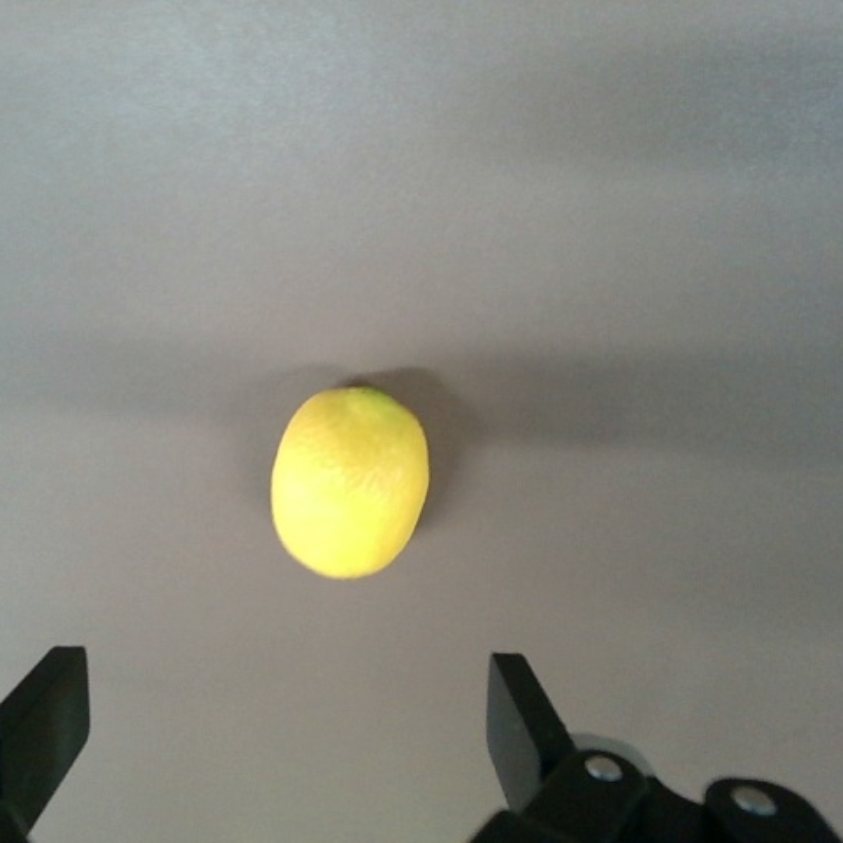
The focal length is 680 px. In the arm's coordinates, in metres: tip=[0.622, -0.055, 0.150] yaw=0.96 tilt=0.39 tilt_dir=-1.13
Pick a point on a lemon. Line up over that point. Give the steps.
Lemon: pixel (352, 455)
Spot straight below the gripper: (354, 493)
Offset right in the picture ~ -0.002 m
Offset up in the picture ~ 0.013 m
Picture right, in the arm's axes = (cos(yaw), sin(yaw)) = (cos(0.96), sin(0.96)) = (0.574, 0.819)
Picture up, in the arm's axes = (-sin(yaw), cos(yaw)) = (-0.819, 0.574)
Move = offset right * picture right + offset up * picture up = -0.002 * (0.574, 0.819) + 0.013 * (-0.819, 0.574) = (-0.012, 0.006) m
Target = tip + move = (0.622, -0.055) + (-0.012, 0.006) = (0.610, -0.049) m
Distance to move = sqrt((-0.012)**2 + 0.006**2) = 0.013 m
Lined up already (within 0.02 m)? 0.013 < 0.02, so yes
